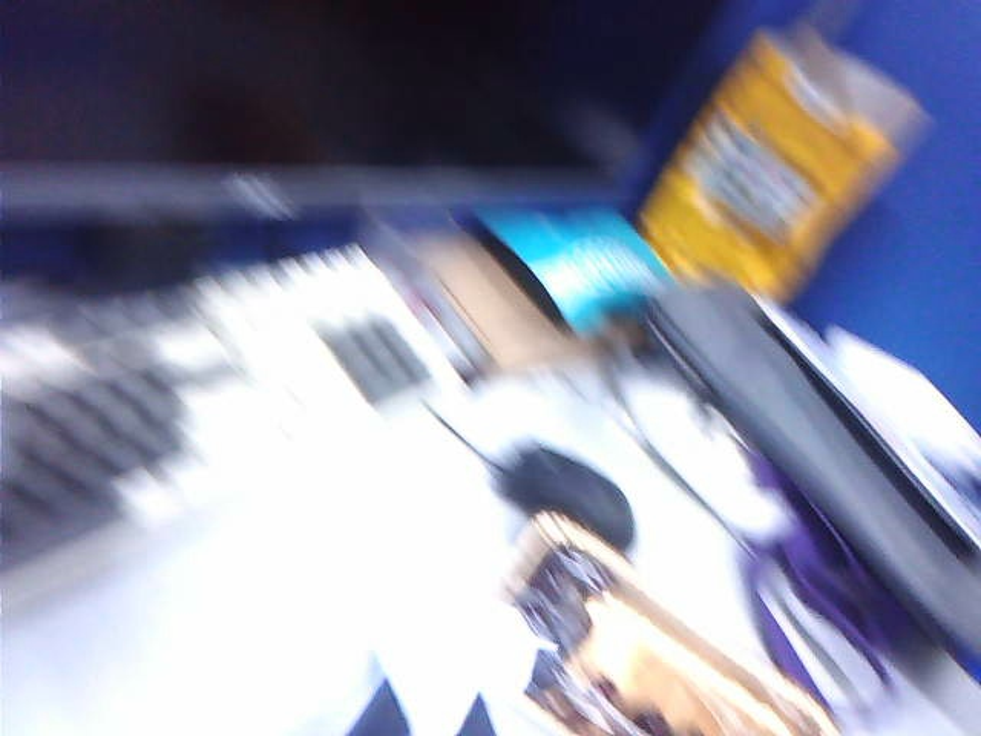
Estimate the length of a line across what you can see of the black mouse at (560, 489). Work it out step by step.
Physical size ≈ 10.2 cm
Edges: (500, 466), (632, 517)
Size in pixels = sqrt((632 - 500)^2 + (517 - 466)^2) = 142 px
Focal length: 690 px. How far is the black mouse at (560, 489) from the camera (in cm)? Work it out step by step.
Depth = focal length * physical size / size in pixels = 690 * 10.2 / 142 = 49.6 cm
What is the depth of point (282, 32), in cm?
29.3
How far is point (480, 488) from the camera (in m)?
0.500
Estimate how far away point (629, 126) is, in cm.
49.7
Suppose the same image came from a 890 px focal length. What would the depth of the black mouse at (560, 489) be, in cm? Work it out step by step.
Depth = focal length * physical size / size in pixels = 890 * 10.2 / 142 = 63.9 cm
